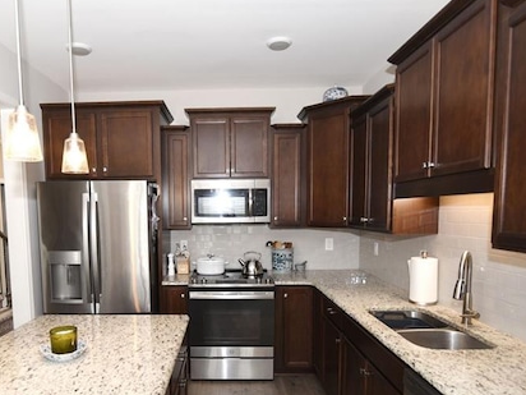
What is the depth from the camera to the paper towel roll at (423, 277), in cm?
238.1
